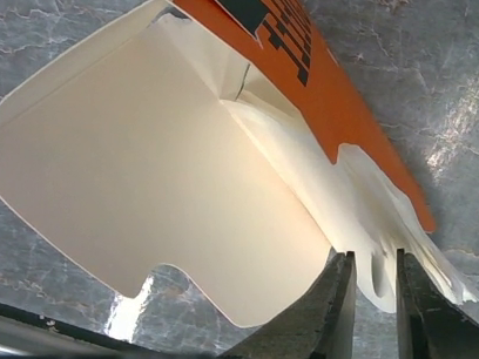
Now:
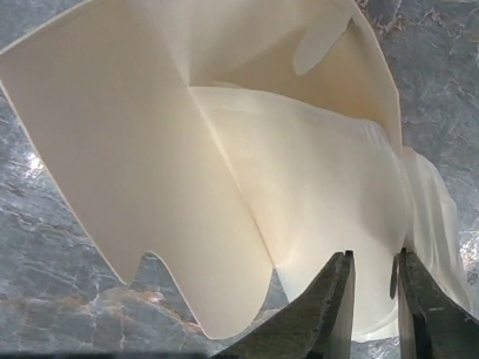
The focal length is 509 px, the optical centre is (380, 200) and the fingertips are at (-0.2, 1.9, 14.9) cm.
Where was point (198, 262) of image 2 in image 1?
[225, 261]
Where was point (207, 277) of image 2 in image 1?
[235, 278]
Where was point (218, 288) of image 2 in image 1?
[248, 281]
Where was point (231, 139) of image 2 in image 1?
[263, 141]
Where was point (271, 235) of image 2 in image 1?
[315, 221]
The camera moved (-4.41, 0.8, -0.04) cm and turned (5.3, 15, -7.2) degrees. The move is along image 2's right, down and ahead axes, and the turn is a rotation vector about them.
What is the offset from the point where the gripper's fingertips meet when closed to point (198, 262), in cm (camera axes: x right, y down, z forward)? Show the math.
Same point in image 1: (225, 261)
Lens distortion: small
With the camera's turn undone = (225, 261) rotated by (-5.3, -15, 7.2) degrees = (48, 289)
Shift in x = 48 − 198 = -150 px
Pixels from centre = 48 − 380 = -332 px
Depth = (focal length × move right − pixels from centre × move ahead) / shift = (509 × (-4.41) − (-332) × (-0.04)) / (-150) = (-2244.69 − 13.28) / (-150) = -2257.97 / (-150) = 15.1 cm
Right of the camera = (x − centre x) × depth / focal length = (198 − 380) × 15.1 / 509 = -5.4 cm
Down from the camera = (y − centre y) × depth / focal length = (262 − 200) × 15.1 / 509 = 1.8 cm
From the fingertips = (right, down, depth) − fingertips = (-5.4, 1.8, 15.1) − (-0.2, 1.9, 14.9) = (-5.2, -0.1, 0.2) cm
Between the fingers? no
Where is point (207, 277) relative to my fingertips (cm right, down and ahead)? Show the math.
Same point in image 1: (235, 278)
Lens distortion: small
With the camera's turn undone = (235, 278) rotated by (-5.3, -15, 7.2) degrees = (57, 309)
Shift in x = 57 − 207 = -150 px
Pixels from centre = 57 − 380 = -323 px
Depth = (focal length × move right − pixels from centre × move ahead) / shift = (509 × (-4.41) − (-323) × (-0.04)) / (-150) = (-2244.69 − 12.92) / (-150) = -2257.61 / (-150) = 15.1 cm
Right of the camera = (x − centre x) × depth / focal length = (207 − 380) × 15.1 / 509 = -5.1 cm
Down from the camera = (y − centre y) × depth / focal length = (277 − 200) × 15.1 / 509 = 2.3 cm
From the fingertips = (right, down, depth) − fingertips = (-5.1, 2.3, 15.1) − (-0.2, 1.9, 14.9) = (-4.9, 0.4, 0.2) cm
Between the fingers? maybe
